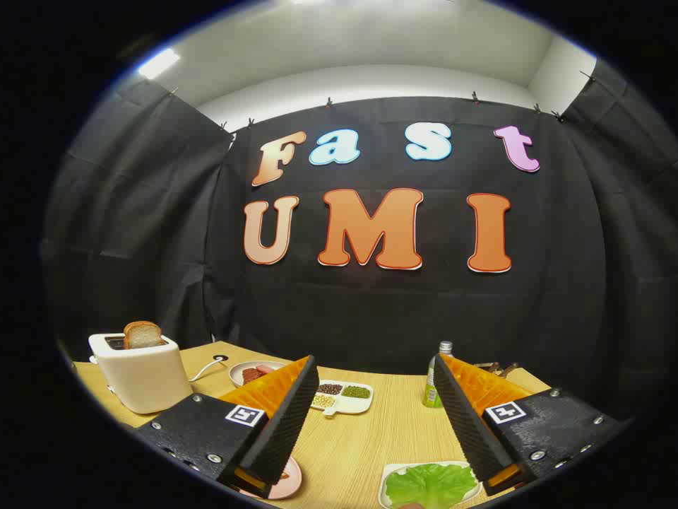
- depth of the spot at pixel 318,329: 83.8 cm
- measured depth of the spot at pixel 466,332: 63.8 cm
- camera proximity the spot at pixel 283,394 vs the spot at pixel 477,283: The spot at pixel 283,394
